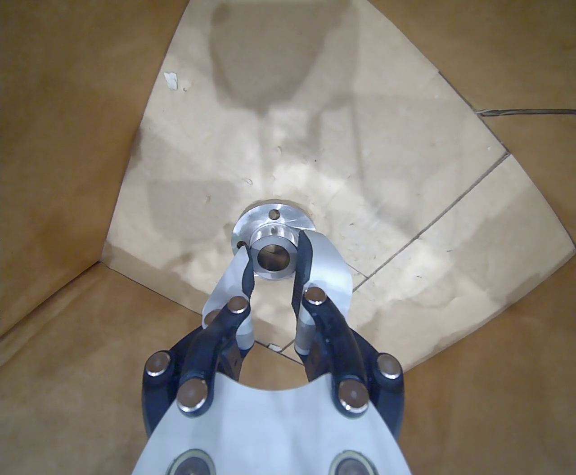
Q: Quick one: depth of point x=128, y=358?
A: 5.3 inches
Q: Check which of the silver metal flanged hub seen at x=274, y=234 and point x=138, y=262 is farther from the camera.
A: Point x=138, y=262
Q: Depth reading at point x=110, y=336?
A: 5.5 inches
Q: Quick check: how far is the silver metal flanged hub seen at x=274, y=234 from point x=164, y=368?
A: 3.1 inches
Q: Tell me the distance from the camera to point x=94, y=439.
A: 3.9 inches
